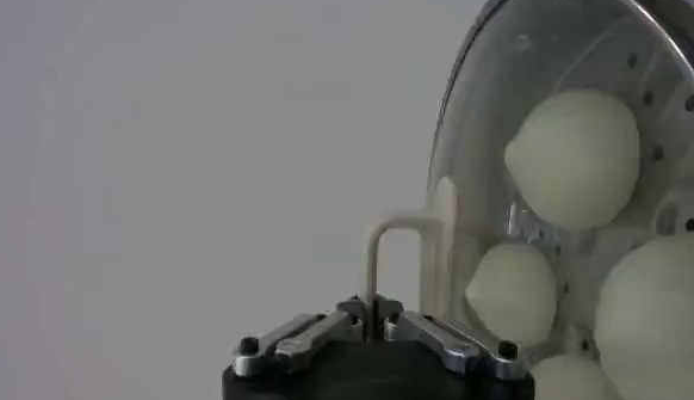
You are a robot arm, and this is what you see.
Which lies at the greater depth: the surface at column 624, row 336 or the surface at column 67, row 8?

surface at column 67, row 8

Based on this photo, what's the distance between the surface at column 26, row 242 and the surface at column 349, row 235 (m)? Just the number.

0.394

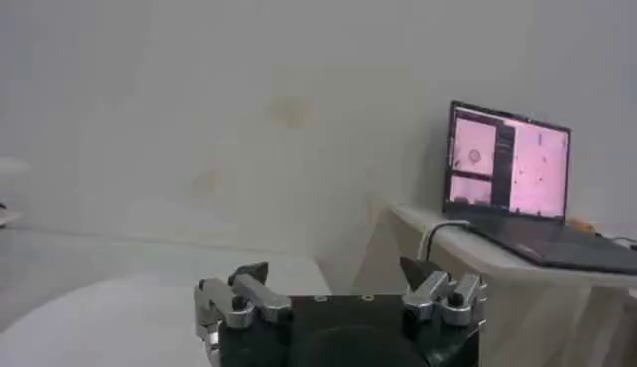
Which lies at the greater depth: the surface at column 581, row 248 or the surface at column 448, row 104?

surface at column 448, row 104

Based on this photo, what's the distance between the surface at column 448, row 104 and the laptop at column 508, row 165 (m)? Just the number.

0.199

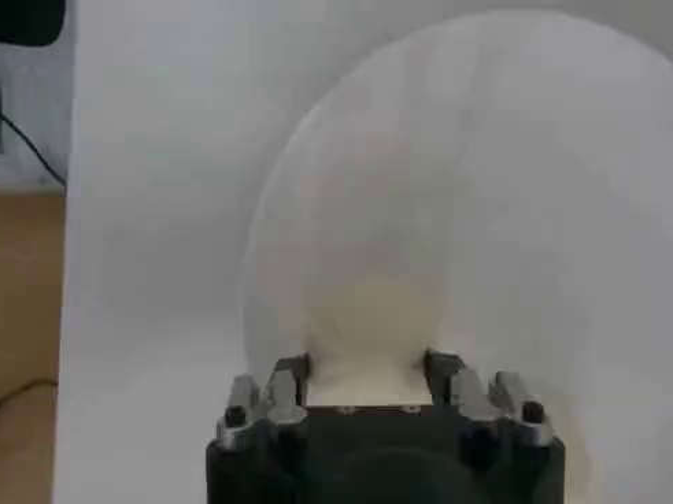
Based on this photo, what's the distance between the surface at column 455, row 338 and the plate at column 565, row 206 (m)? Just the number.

0.101

